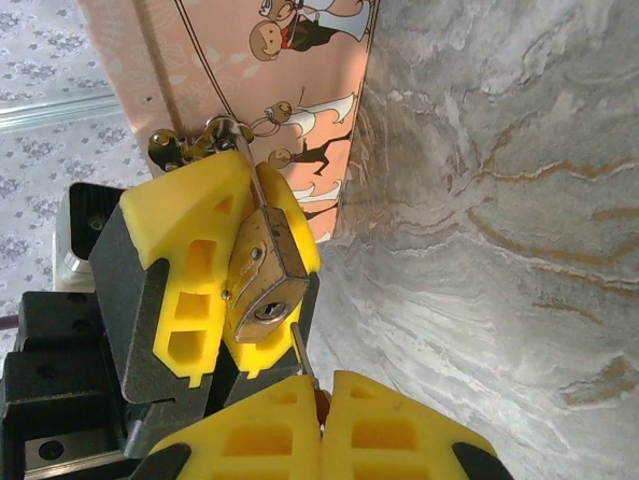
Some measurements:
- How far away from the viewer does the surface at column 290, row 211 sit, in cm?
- 12.5 cm
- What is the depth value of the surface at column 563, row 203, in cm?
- 8.2 cm
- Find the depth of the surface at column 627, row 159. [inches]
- 2.6 in
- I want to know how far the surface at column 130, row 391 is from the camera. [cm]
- 10.9 cm
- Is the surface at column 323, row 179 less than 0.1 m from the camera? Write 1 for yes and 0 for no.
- 0
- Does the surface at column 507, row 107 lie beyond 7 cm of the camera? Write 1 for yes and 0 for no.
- 1
